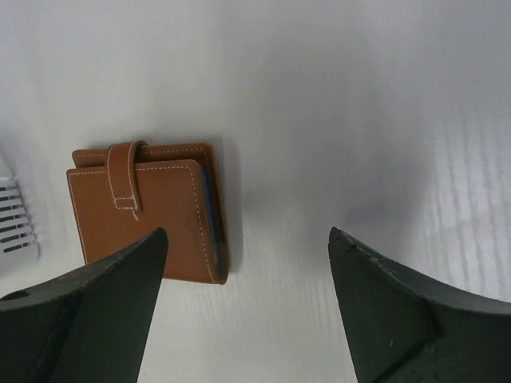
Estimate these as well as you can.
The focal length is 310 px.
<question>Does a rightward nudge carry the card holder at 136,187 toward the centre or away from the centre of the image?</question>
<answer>Toward the centre.</answer>
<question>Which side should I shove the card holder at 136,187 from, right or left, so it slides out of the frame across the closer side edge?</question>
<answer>Right.</answer>
